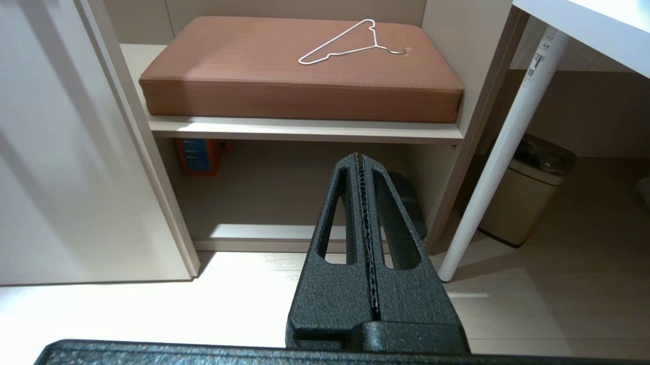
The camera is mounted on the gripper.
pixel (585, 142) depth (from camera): 55 inches
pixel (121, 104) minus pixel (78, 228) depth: -7 inches
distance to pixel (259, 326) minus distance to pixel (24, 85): 12 inches
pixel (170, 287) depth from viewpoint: 35 inches
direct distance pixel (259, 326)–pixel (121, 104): 23 inches
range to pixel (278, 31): 36 inches
